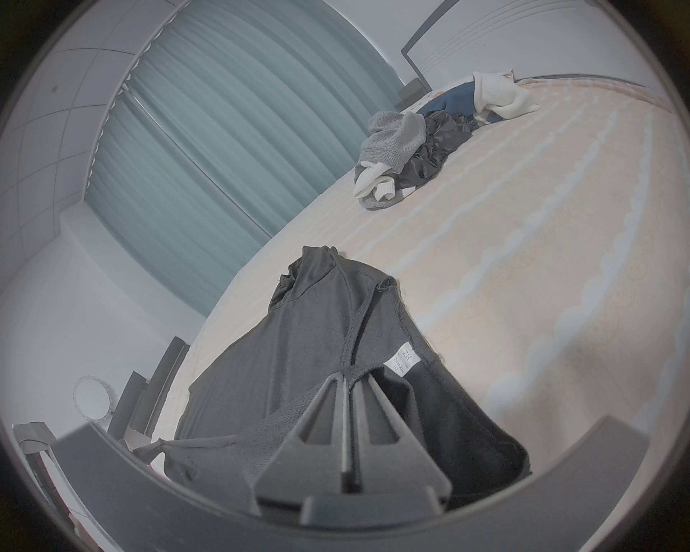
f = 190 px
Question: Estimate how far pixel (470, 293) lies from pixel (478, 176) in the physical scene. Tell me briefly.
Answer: Approximately 7.5 inches.

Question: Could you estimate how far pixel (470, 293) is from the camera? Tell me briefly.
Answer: Approximately 4.9 inches.

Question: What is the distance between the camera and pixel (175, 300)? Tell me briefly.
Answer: Somewhere near 76.2 inches.

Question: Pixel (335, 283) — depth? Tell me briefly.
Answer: About 10.0 inches.

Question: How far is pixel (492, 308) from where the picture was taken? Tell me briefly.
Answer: Approximately 4.2 inches.

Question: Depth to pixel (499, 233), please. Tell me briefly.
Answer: It's 5.3 inches away.

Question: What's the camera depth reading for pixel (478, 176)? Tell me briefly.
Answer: Around 8.0 inches.

